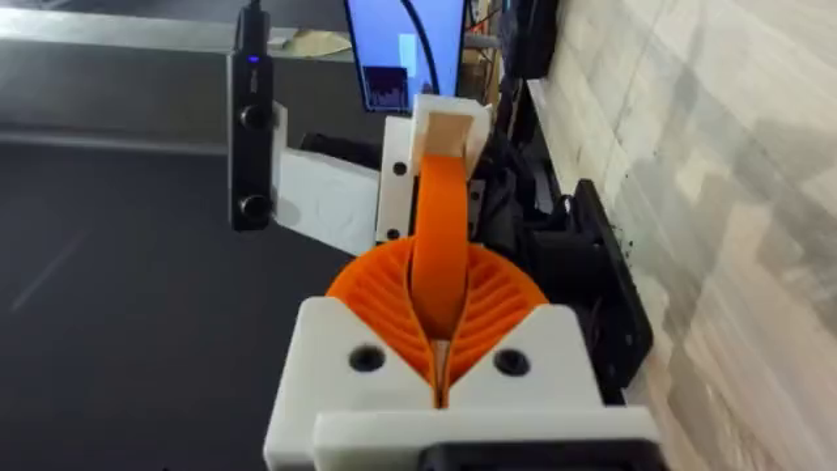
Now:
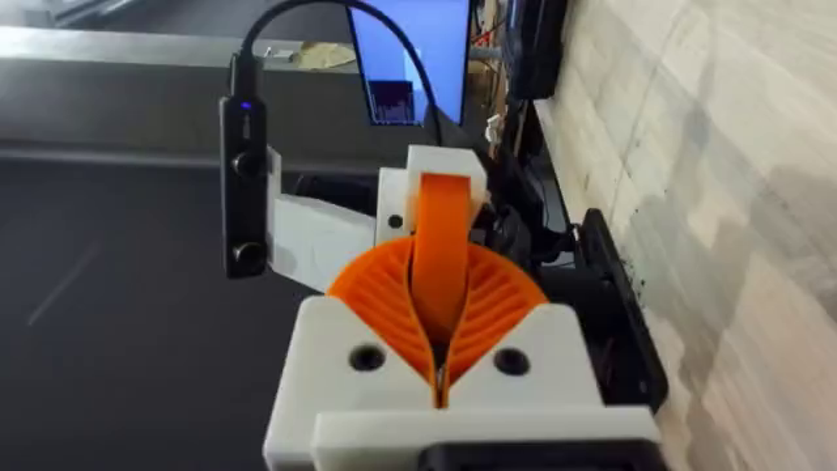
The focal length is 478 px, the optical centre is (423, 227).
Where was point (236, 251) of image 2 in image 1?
[241, 204]
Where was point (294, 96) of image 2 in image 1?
[288, 83]
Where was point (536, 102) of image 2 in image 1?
[531, 83]
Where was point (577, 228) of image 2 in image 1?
[569, 199]
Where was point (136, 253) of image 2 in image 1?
[126, 237]
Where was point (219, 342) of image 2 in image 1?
[210, 326]
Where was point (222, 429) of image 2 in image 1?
[213, 413]
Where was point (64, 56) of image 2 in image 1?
[54, 38]
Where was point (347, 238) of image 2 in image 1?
[351, 191]
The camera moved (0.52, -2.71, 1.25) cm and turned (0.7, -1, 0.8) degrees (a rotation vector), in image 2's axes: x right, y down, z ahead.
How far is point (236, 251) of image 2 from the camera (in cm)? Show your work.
Match in image 1: (241, 204)
Lens distortion: small
With the camera's turn undone = (241, 204) rotated by (-0.7, 1, -0.8) degrees = (250, 212)
Shift in y = 212 - 251 = -39 px
Pixels from centre = 212 - 227 = -15 px
Depth = (focal length * move down - pixels from centre * move ahead) / shift = (478 * (-2.71) - (-15) * 1.25) / (-39) = (-1295.38 - (-18.75)) / (-39) = -1276.63 / (-39) = 32.7 cm
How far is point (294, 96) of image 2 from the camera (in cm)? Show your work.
Match in image 1: (288, 83)
Lens distortion: small
With the camera's turn undone = (288, 83) rotated by (-0.7, 1, -0.8) degrees = (295, 92)
Shift in y = 92 - 96 = -4 px, too small to triangulate
Depth by eye: about 328.4 cm
